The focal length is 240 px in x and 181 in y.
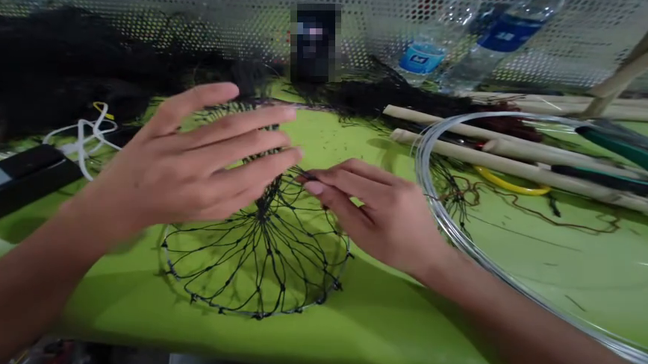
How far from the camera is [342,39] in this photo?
471mm

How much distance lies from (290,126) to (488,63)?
1.293 feet

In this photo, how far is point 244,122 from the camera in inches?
5.01

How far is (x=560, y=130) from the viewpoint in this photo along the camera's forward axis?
1.827 ft

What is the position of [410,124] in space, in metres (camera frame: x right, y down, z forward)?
(0.142, -0.136, 0.460)

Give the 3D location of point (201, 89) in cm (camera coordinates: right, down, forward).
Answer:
(-6.2, -6.3, 10.5)

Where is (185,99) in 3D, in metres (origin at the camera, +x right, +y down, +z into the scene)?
(-0.070, -0.057, 0.105)

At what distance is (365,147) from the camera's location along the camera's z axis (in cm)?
40.6

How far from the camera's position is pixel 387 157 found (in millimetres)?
403

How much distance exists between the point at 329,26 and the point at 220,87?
18.96 inches

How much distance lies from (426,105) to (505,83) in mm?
280

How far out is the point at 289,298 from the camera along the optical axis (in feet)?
0.757

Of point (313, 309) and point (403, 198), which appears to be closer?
point (403, 198)

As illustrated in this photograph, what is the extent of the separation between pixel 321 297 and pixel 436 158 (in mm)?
318

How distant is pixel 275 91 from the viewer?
18.35 inches

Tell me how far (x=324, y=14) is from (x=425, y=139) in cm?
37.5

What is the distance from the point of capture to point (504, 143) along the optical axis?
42.2cm

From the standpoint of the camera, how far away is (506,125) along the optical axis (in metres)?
0.505

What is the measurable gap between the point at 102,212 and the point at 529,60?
1.054m
